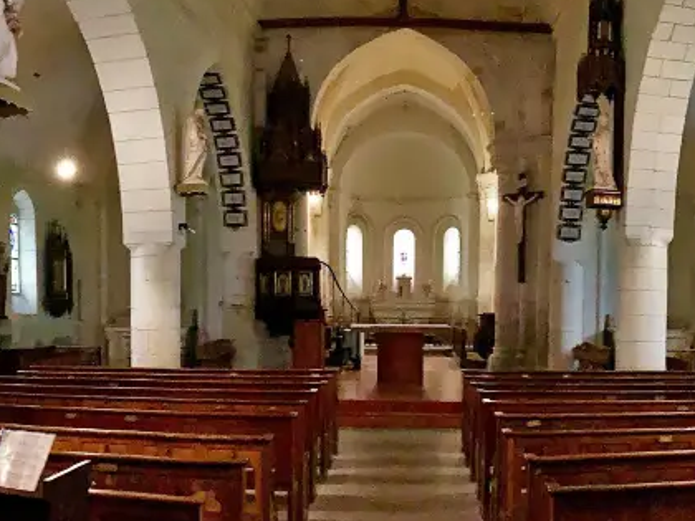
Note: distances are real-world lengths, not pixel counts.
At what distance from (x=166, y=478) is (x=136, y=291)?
784 cm

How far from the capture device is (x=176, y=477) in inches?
195

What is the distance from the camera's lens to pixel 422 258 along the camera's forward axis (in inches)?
1116

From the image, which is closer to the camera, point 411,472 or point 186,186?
point 411,472

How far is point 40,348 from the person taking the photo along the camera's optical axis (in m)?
16.3

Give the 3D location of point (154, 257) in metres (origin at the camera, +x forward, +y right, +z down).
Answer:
(12.49, -2.36, -0.07)

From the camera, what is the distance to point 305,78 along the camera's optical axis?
1698 centimetres

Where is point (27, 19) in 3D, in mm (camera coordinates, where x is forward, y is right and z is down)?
(13479, -4288, -3276)

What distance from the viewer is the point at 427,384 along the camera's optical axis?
15302 mm

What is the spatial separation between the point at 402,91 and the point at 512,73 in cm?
767

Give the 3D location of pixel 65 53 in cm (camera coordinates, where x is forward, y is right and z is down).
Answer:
(1506, -422, -314)

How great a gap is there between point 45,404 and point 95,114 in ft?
33.9

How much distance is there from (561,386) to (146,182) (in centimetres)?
589

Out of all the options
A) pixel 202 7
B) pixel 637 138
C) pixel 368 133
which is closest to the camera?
pixel 637 138

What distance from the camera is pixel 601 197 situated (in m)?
11.2

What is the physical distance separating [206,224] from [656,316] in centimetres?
865

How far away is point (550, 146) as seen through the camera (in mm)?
16718

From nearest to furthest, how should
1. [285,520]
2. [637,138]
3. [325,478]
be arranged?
[285,520] → [325,478] → [637,138]

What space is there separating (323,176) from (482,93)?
3288mm

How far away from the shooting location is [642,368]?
11260 millimetres

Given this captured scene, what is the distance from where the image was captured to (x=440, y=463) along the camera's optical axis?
9659mm

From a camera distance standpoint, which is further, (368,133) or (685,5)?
(368,133)
